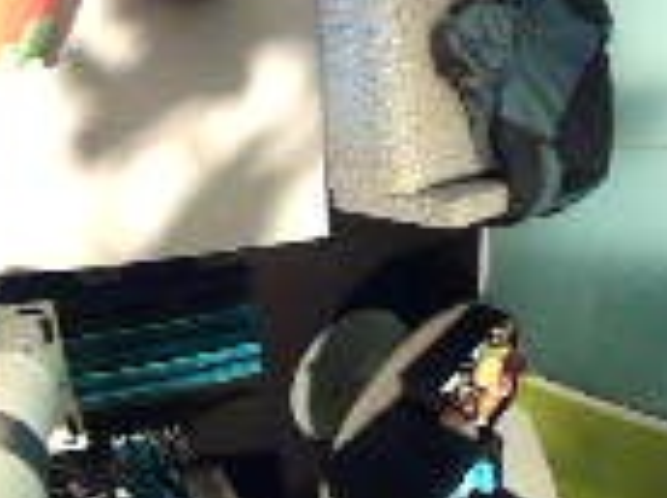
### What's the z-distance of pixel x=563, y=379 from the camera in millimetres?
1816 mm

### Estimate the camera's range to pixel x=340, y=142. In millimetres, please.
1156 mm

### Let me know the depth of the grey upholstered chair at x=393, y=94. In millimetres, please.
896 mm

### distance camera pixel x=519, y=268
In millimetres, please.
1971 mm

### Quick one: depth of pixel x=190, y=12 in millimetres?
298 mm

### Please tell me the depth of pixel x=123, y=118 as seen from the camera. In millimetres, please.
286 mm

### Is pixel x=219, y=461 more distant from the camera than 630 mm? (Y/N)
Y

### camera to pixel x=147, y=456 distance pls
In millimetres, please.
488 mm

